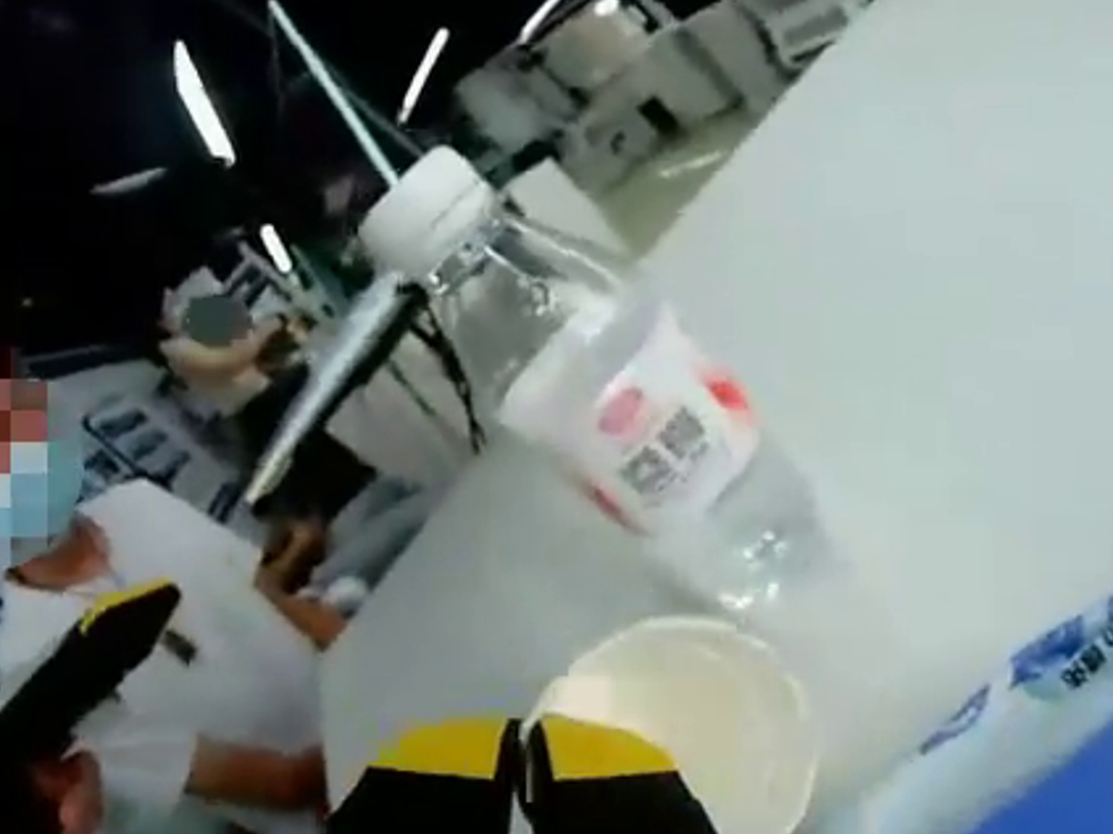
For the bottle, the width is five centimetres.
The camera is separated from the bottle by thirteen centimetres.
